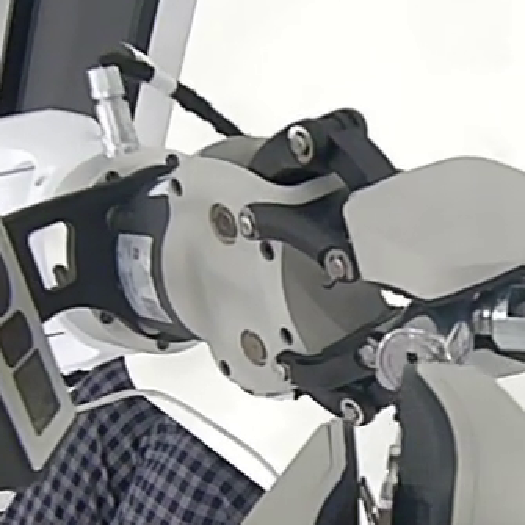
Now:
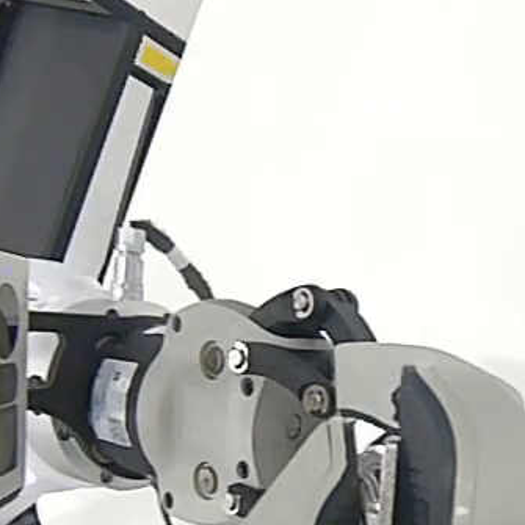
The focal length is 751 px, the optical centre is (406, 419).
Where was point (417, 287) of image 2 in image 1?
[493, 111]
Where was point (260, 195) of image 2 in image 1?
[322, 18]
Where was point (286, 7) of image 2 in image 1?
out of view
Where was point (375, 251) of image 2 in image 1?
[447, 73]
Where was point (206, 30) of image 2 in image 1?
out of view
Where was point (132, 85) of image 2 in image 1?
out of view
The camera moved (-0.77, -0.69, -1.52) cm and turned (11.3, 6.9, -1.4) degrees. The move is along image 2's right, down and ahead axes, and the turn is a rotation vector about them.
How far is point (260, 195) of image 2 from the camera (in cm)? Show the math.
Same point in image 1: (322, 18)
Lens distortion: too large to triangulate
Estimated depth ≈ 59.2 cm
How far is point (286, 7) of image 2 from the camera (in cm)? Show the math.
Same point in image 1: out of view, so can't triangulate
Estimated depth ≈ 59.5 cm
